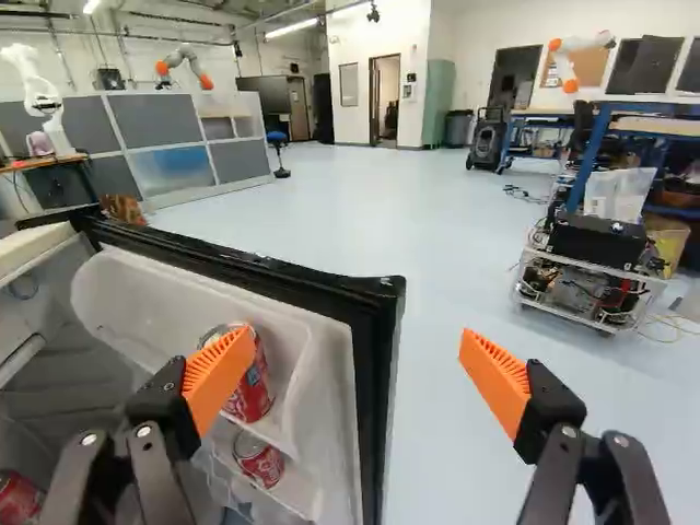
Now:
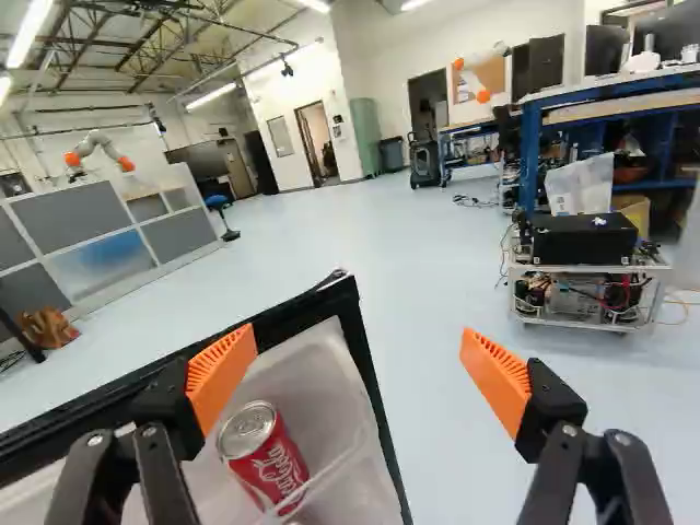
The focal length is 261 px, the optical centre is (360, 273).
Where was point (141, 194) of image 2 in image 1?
[214, 114]
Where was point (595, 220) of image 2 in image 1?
[614, 225]
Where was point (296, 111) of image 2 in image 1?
[371, 60]
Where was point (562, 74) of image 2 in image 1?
[668, 82]
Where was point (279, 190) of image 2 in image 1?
[334, 141]
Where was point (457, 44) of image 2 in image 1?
[560, 22]
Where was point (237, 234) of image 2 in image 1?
[288, 174]
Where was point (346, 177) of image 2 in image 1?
[403, 142]
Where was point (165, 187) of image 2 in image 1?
[236, 112]
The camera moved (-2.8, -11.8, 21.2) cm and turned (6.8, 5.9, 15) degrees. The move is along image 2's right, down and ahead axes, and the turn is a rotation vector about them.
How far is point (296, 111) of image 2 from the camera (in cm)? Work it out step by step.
Same point in image 1: (371, 60)
Lens distortion: small
With the camera's turn undone = (371, 60) rotated by (-6.8, -5.9, -15) degrees = (297, 112)
Parallax in x = 297 − 296 = 1 px, too small to triangulate
Depth by eye ≈ 693.4 cm
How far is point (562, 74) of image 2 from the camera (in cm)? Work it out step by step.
Same point in image 1: (668, 82)
Lens distortion: too large to triangulate
Depth by eye ≈ 513.3 cm
